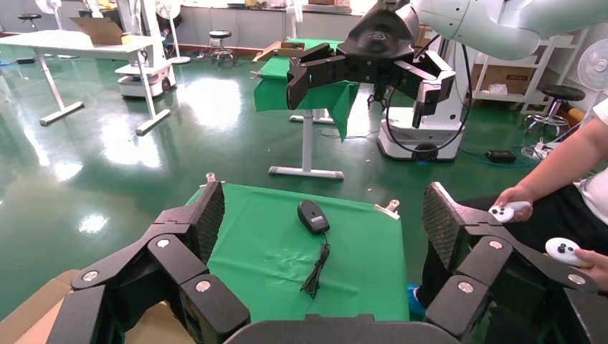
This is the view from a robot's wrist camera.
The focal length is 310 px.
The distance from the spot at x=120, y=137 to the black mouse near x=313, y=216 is 2.48 meters.
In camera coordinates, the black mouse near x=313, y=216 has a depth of 0.81 meters.
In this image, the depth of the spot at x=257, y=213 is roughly 0.84 meters.
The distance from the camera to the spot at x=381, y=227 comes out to 0.82 meters.
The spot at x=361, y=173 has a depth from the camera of 2.37 meters.
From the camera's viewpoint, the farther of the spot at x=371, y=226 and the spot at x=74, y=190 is the spot at x=74, y=190.
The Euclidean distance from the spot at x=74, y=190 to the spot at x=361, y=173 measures 1.97 meters.
